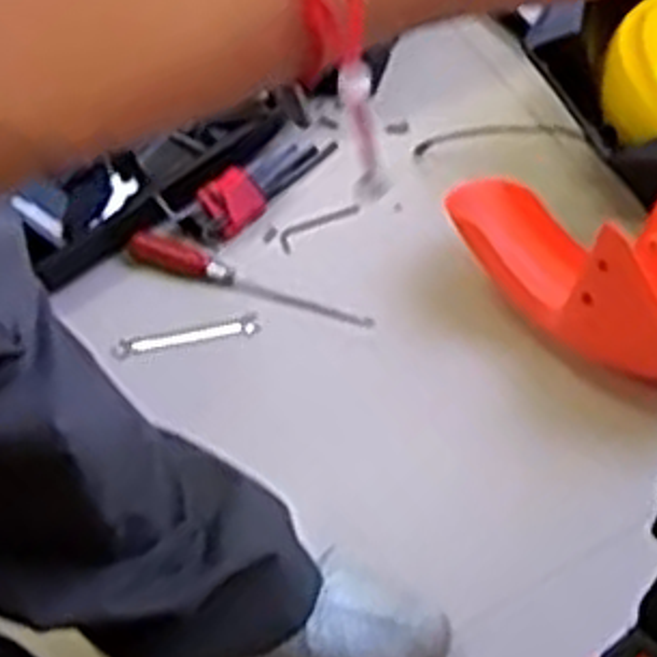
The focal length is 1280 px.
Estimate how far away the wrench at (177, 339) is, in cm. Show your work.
Edge pixels: (113, 352), (259, 323)
True span across the view ≈ 13.9 cm
Span in pixels = √((259 - 113)² + (352 - 323)²) = 149 px
Depth = focal length × true span / span in pixels = 1280 × 13.9 / 149 = 119.4 cm
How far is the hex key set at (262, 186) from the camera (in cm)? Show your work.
Edge pixels: (203, 237), (331, 140)
True span across the view ≈ 16.0 cm
Span in pixels = √((331 - 203)² + (237 - 140)²) = 161 px
Depth = focal length × true span / span in pixels = 1280 × 16.0 / 161 = 127.2 cm
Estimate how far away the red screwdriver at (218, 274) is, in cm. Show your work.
Edge pixels: (130, 240), (372, 320)
True span across the view ≈ 24.2 cm
Span in pixels = √((372 - 130)² + (320 - 240)²) = 255 px
Depth = focal length × true span / span in pixels = 1280 × 24.2 / 255 = 121.5 cm
